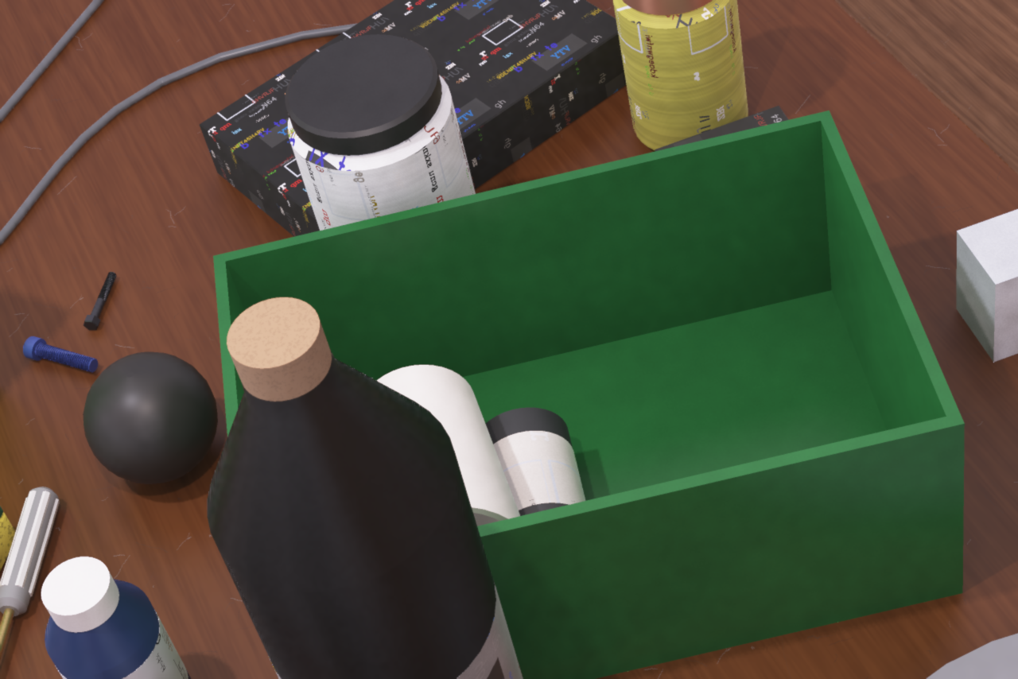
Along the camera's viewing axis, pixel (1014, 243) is 92.5 centimeters out.
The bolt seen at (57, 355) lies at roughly 105.0 centimeters from the camera.
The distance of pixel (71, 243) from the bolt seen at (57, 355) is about 9.8 centimeters.
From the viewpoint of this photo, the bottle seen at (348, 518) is 62.7 centimeters away.
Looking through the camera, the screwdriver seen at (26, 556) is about 95.0 centimeters away.
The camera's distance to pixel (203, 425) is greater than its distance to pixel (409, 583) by 31.2 centimeters.
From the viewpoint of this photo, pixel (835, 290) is 98.4 centimeters away.
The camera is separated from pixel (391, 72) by 93.5 centimeters.
